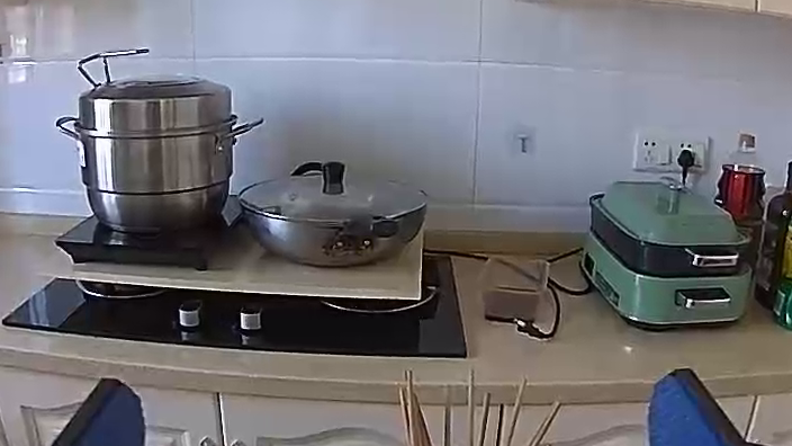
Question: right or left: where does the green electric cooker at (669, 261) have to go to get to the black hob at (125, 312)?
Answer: left

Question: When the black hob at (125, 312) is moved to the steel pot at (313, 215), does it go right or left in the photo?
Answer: right

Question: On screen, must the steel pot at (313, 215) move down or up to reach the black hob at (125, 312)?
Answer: down

